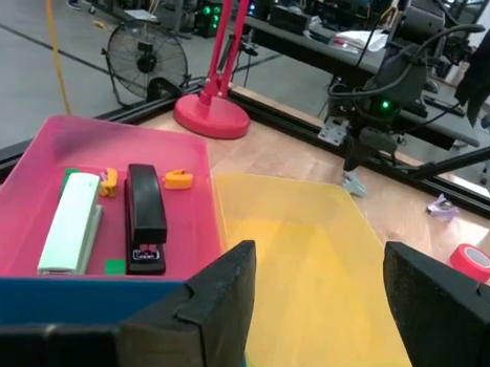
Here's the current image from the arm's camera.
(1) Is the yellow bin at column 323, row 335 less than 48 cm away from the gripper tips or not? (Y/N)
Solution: Y.
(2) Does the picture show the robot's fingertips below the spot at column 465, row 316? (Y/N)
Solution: N.
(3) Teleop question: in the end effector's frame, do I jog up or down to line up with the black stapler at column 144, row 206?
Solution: Down.
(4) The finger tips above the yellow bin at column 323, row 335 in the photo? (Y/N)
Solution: Y.
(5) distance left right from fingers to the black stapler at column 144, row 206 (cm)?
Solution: Left: 15.3 cm.
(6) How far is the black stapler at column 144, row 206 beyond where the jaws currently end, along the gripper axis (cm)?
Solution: 21.8 cm.
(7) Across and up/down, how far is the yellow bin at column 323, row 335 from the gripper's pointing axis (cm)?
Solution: Right: 2.8 cm and down: 20.0 cm.
